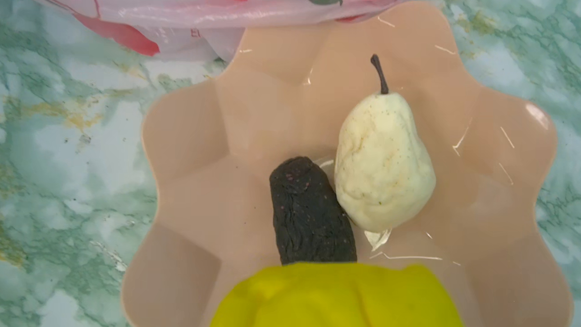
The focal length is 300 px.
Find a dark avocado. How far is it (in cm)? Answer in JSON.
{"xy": [310, 218], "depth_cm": 17.5}
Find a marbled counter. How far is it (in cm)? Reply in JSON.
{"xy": [13, 166], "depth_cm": 23.6}
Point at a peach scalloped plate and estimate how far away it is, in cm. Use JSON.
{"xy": [495, 212], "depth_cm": 19.8}
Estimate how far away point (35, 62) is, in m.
0.249
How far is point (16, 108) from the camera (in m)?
0.243
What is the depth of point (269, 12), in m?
0.177
